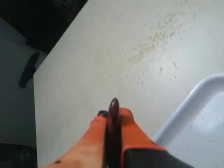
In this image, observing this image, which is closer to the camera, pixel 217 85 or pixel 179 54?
pixel 217 85

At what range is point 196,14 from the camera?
27.1 centimetres

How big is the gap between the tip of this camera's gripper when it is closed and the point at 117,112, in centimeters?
3.2

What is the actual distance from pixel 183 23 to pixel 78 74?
0.283 metres

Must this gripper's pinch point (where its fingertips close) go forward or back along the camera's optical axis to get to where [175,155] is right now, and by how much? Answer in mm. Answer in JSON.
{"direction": "forward", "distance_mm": 82}

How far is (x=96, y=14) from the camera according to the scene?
1.736ft

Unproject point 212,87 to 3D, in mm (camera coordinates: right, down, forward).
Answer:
(116, 12, 202)

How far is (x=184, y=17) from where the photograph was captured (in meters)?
0.285

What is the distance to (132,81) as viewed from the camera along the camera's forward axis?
0.305 metres

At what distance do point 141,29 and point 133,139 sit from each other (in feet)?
0.989

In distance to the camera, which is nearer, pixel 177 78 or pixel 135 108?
pixel 177 78

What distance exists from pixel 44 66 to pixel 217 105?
0.626m

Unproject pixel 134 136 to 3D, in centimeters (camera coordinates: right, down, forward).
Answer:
(1.1, 2.9, 8.3)

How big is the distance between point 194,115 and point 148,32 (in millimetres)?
183

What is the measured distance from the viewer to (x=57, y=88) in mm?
523

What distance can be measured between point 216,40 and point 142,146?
213mm

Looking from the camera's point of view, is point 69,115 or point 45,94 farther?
point 45,94

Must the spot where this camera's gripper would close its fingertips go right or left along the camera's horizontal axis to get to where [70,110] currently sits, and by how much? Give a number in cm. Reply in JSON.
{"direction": "left", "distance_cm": 10.1}

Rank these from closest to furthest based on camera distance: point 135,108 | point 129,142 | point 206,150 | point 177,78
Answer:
point 129,142
point 206,150
point 177,78
point 135,108

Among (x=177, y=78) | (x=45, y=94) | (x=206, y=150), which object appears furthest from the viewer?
(x=45, y=94)

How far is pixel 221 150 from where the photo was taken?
173 millimetres

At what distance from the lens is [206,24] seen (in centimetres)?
25.0

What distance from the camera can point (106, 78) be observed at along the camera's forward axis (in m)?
0.362

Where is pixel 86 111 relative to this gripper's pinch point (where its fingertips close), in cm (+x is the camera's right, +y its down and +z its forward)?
(-5.5, 4.1, 24.8)

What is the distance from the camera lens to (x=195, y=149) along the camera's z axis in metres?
0.190

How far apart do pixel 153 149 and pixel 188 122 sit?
15.5 cm

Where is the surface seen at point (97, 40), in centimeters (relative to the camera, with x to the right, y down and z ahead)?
(-3.7, -9.8, 46.1)
